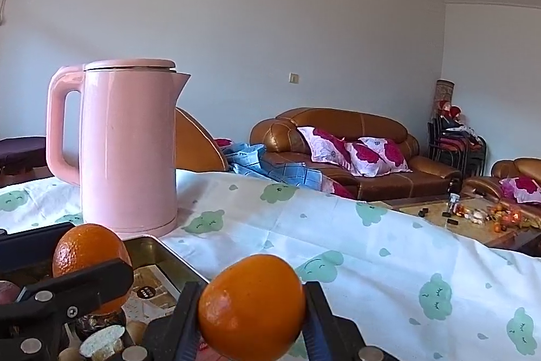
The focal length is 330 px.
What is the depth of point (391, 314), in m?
0.298
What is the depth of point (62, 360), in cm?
18.2
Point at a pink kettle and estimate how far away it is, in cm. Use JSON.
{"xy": [126, 172], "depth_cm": 38.6}
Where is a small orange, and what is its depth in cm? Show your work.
Position in the image: (252, 307)
Endpoints: (215, 349), (294, 271)
Size in the image = sqrt((294 - 215)^2 + (349 - 271)^2) = 111 px
Real size: about 3.5 cm
Distance = focal length * real size / size in the image = 330 * 3.5 / 111 = 10.4 cm
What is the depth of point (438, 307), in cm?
31.6
